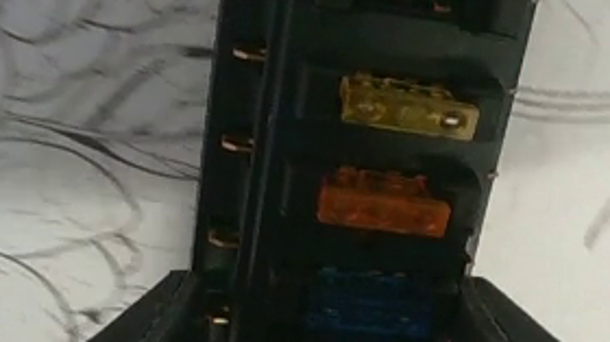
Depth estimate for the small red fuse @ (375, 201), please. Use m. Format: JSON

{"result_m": 0.126}

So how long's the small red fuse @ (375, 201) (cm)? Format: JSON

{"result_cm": 1.9}

